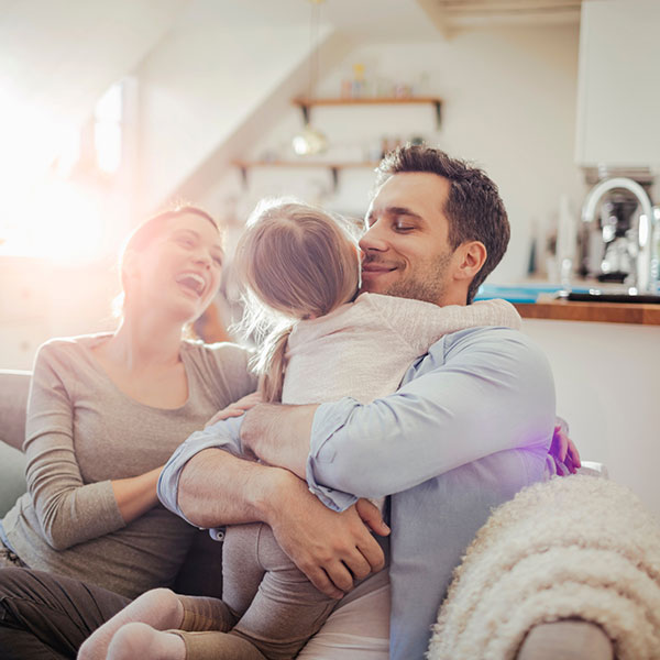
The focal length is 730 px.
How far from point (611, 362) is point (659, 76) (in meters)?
2.56

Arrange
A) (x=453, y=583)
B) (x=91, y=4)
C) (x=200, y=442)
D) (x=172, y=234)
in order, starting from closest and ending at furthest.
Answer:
(x=453, y=583) → (x=200, y=442) → (x=172, y=234) → (x=91, y=4)

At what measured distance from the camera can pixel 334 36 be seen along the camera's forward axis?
5.42 metres

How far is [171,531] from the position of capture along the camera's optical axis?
1.52 meters

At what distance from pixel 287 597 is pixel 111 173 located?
529cm

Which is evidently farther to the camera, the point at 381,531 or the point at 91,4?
the point at 91,4

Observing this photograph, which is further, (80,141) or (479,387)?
(80,141)

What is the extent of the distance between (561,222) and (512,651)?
13.7 feet

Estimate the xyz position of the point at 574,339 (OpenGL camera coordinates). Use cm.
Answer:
(74, -3, -220)

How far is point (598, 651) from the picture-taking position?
79cm

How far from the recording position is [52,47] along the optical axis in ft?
12.6

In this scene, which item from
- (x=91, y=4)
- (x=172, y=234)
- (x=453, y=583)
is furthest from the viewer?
(x=91, y=4)

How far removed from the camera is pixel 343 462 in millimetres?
1007

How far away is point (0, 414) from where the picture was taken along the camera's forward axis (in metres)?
1.81

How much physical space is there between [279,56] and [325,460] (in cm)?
502

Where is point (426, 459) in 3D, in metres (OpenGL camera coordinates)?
(0.13, -0.18, -1.00)

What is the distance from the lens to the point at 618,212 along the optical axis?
3.84 metres

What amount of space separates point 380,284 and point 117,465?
68 cm

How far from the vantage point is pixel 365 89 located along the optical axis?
572 centimetres

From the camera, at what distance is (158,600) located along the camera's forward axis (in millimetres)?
1081

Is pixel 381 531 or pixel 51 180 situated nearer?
pixel 381 531

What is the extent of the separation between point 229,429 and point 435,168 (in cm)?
63

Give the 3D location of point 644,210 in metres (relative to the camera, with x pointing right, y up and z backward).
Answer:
(1.24, 0.47, -2.89)
